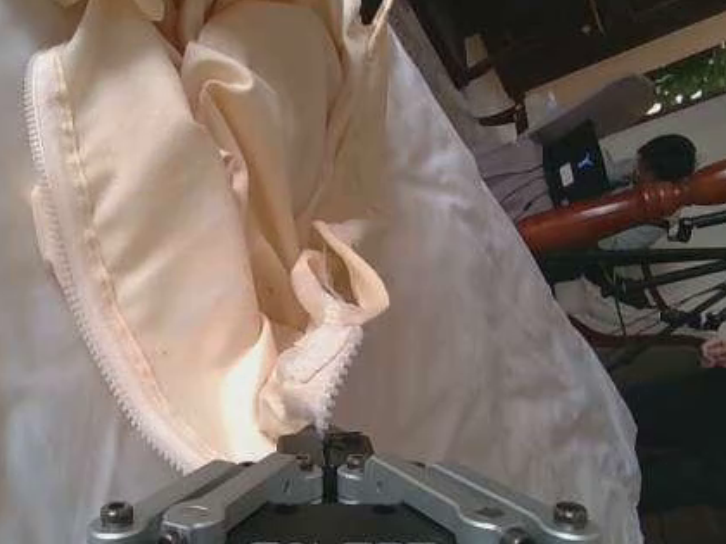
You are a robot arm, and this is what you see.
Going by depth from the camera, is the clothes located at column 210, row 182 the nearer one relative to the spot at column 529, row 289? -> Yes
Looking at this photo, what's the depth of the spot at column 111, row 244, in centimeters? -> 28.7 centimeters
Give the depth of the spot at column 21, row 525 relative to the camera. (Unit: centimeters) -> 24.1 centimeters
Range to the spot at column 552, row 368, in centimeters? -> 108.4 centimeters
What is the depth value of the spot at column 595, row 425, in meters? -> 1.265 meters
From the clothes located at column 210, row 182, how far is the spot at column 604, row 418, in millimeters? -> 1222 millimeters
